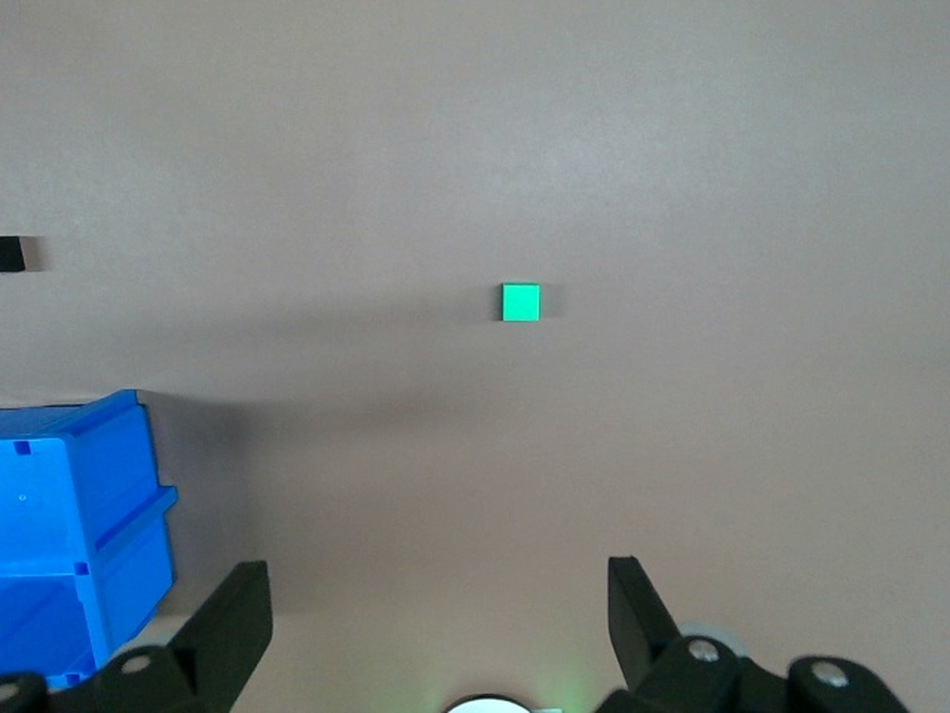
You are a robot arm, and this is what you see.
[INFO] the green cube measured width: 0.04 meters.
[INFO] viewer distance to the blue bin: 0.51 meters.
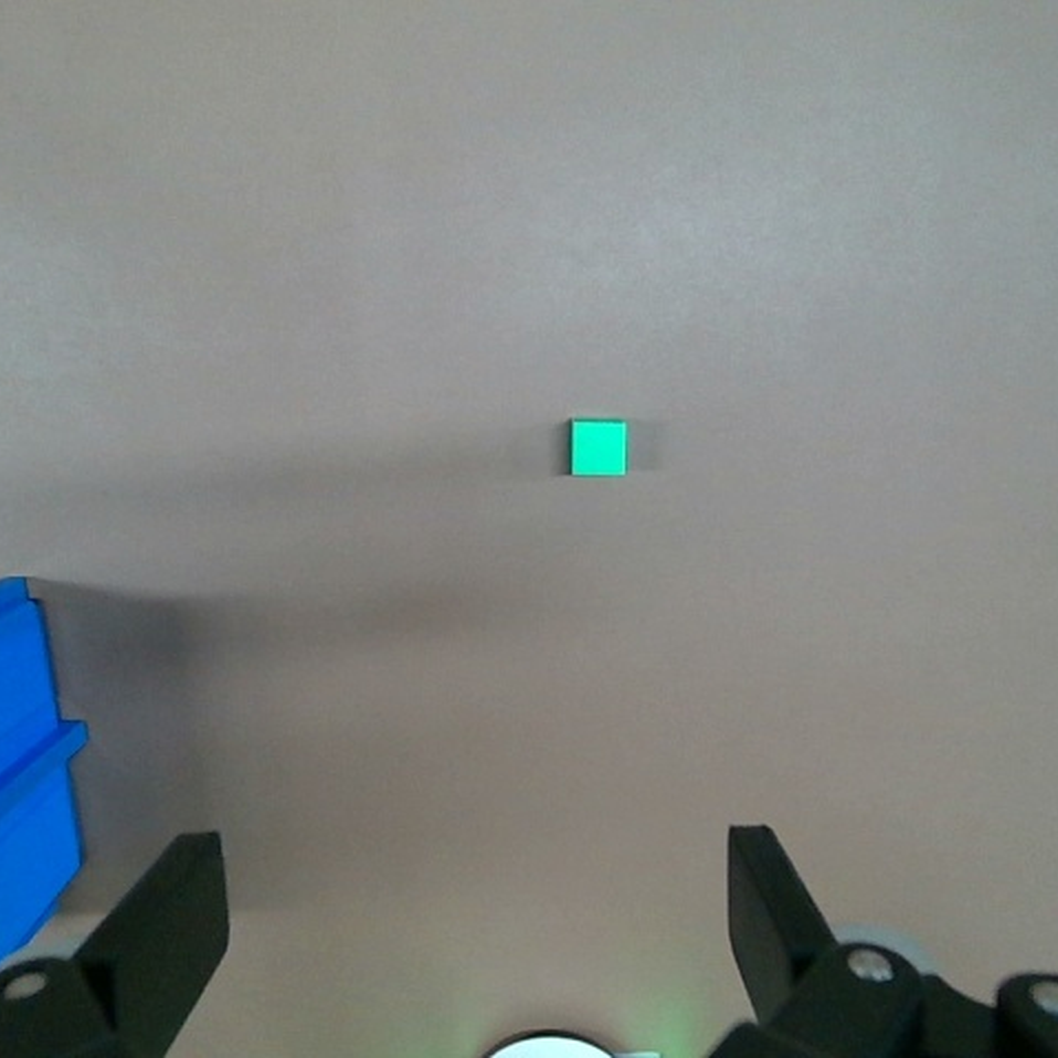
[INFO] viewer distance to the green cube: 0.56 meters.
